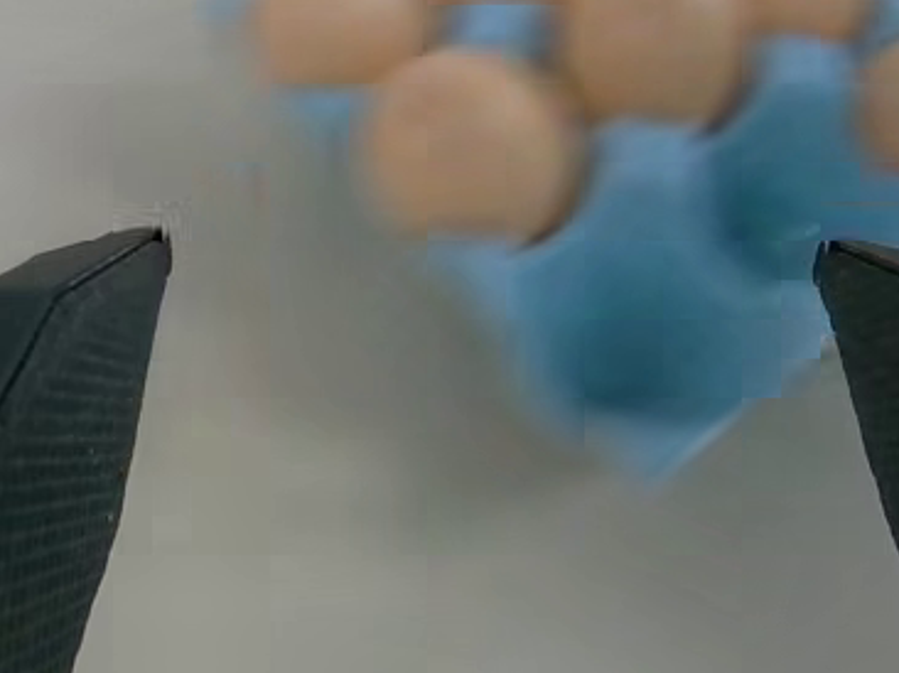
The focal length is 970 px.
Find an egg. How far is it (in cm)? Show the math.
Pixel: (342, 15)
Endpoints: (254, 11), (431, 11)
Apparent size = 431 - 254 = 177 px
True size ~ 3.8 cm
Distance from the camera = focal length * true size / apparent size = 970 * 3.8 / 177 = 20.8 cm
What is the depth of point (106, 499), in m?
0.08
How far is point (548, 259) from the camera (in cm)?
17.7
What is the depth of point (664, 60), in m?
0.20
